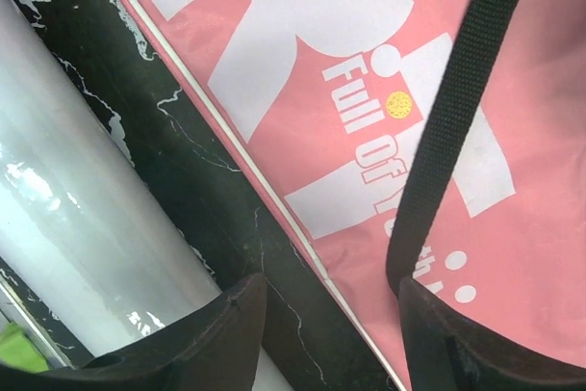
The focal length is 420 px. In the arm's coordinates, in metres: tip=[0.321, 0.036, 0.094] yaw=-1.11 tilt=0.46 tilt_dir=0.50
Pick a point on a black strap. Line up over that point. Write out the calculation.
Black strap: at (430, 168)
Where the gripper would land: (334, 224)
Gap right in the picture: about 0.043 m
Gap up in the picture: about 0.028 m
Picture right, in the arm's axes = (cos(yaw), sin(yaw)) = (cos(-1.11), sin(-1.11)) = (0.445, -0.896)
Picture up, in the arm's axes = (-sin(yaw), cos(yaw)) = (0.896, 0.445)
Move = gap right * picture right + gap up * picture up = 0.043 * (0.445, -0.896) + 0.028 * (0.896, 0.445) = (0.044, -0.026) m
Goal = tip + move = (0.321, 0.036) + (0.044, -0.026) = (0.365, 0.010) m
Length of the move = sqrt(0.044^2 + (-0.026)^2) = 0.051 m
Already lined up (within 0.02 m)? 0.051 >= 0.02, so no
